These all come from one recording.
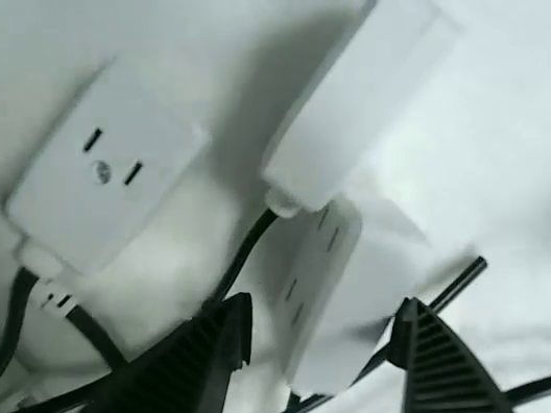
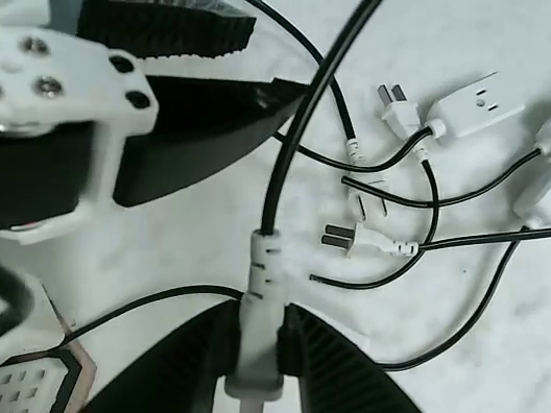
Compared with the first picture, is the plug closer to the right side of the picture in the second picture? Yes.
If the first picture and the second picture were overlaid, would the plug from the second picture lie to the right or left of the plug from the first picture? Right.
